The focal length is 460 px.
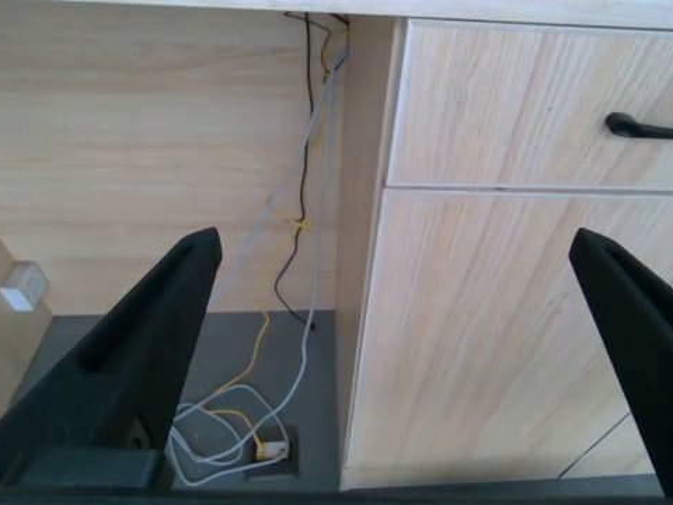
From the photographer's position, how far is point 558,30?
0.290 m

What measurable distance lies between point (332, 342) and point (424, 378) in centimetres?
64.3

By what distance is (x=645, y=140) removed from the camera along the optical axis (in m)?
0.350

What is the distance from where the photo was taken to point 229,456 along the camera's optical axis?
103.5cm

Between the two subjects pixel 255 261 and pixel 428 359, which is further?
pixel 255 261

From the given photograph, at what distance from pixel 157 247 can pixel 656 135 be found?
1012 millimetres

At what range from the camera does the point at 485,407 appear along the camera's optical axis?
656 millimetres

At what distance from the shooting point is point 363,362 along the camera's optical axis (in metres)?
0.556

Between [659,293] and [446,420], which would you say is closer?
[659,293]

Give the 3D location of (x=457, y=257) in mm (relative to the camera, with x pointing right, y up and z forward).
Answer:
(110, -6, 427)

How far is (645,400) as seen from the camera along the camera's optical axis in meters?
0.092

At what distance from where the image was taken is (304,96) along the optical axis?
837 millimetres

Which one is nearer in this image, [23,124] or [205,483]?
[23,124]

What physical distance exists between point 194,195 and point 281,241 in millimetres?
212

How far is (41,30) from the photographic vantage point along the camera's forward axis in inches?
30.50

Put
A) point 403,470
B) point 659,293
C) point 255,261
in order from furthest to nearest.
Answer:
point 255,261 > point 403,470 > point 659,293

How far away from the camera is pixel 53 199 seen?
1.015 metres

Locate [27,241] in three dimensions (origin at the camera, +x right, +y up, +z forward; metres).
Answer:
(-0.687, 0.022, 1.101)

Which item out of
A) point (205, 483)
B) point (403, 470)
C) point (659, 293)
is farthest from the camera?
point (205, 483)

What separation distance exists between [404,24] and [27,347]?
121.4cm

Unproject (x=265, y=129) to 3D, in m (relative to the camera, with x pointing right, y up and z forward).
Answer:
(-0.130, 0.223, 0.889)

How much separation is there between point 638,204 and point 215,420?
0.974 metres

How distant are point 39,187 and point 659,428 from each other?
1.131 metres
